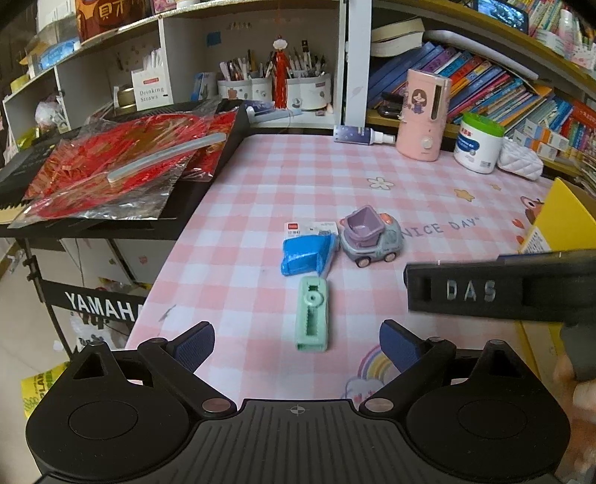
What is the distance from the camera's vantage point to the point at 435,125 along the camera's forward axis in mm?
397

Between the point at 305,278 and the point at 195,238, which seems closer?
the point at 305,278

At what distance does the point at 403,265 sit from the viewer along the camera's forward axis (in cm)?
26.8

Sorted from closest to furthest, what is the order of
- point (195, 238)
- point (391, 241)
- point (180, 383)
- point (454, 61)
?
1. point (180, 383)
2. point (391, 241)
3. point (195, 238)
4. point (454, 61)

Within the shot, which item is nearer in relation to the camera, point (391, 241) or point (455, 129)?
point (391, 241)

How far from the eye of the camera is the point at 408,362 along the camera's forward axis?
10.2 cm

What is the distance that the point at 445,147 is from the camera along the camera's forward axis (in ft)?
1.647

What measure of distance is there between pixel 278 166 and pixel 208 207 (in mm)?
137

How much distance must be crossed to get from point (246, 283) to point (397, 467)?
0.734 ft

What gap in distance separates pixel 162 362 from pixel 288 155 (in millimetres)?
420

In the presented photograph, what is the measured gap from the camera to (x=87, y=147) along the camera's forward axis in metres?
0.385

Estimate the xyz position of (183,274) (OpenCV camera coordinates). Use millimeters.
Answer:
(-115, 18, 259)

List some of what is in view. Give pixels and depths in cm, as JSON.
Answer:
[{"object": "mint green correction-tape case", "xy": [313, 315], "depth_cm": 21.3}, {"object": "pink checked cloth", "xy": [261, 179], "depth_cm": 38.8}, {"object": "blue packet", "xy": [307, 253], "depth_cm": 24.5}]

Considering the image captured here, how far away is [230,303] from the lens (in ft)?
0.773

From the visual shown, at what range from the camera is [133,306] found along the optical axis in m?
0.689

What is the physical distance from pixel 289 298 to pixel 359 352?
76 millimetres

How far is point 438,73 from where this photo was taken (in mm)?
457

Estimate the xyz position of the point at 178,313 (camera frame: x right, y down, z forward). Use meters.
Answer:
(-0.107, 0.050, 0.226)
